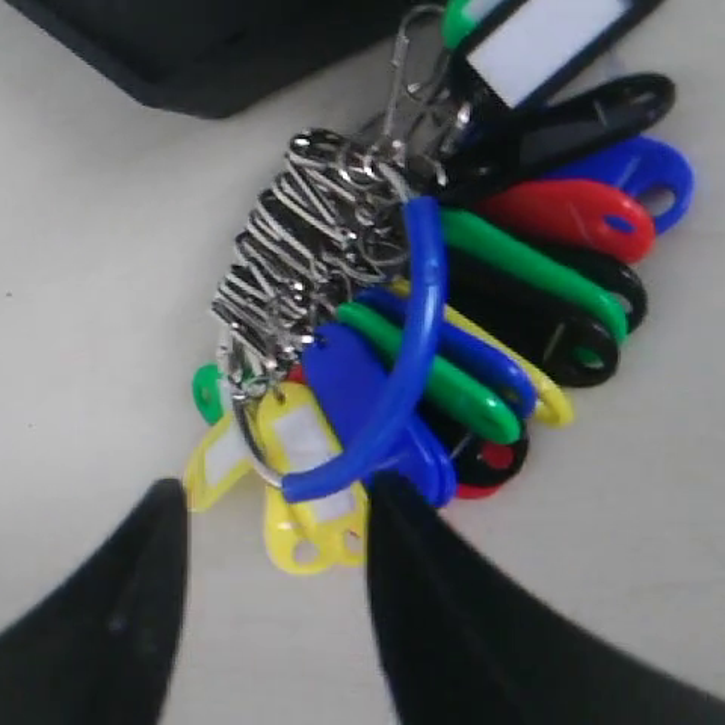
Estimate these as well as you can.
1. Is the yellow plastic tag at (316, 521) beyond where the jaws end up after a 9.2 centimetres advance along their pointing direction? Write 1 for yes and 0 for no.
0
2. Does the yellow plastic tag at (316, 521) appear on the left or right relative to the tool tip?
right
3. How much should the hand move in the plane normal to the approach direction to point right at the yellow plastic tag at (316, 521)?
right by 1.1 centimetres / down by 3.7 centimetres
